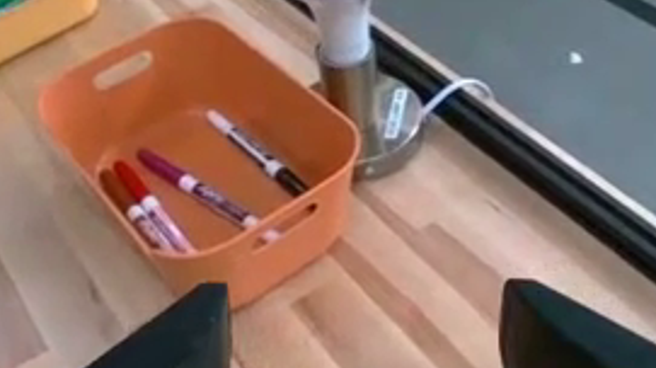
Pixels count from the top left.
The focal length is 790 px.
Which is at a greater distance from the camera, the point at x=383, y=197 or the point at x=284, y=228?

The point at x=383, y=197 is farther.

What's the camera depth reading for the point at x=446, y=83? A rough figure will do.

Roughly 597 mm from the viewpoint.

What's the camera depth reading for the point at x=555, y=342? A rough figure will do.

88 mm from the camera.

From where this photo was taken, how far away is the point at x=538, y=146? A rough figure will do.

Close to 551 mm.

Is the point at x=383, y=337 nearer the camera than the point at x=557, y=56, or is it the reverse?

The point at x=383, y=337, by the look of it.

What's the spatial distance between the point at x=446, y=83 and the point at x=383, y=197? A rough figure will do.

~113 mm

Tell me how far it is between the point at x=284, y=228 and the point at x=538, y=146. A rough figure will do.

The distance is about 201 mm.

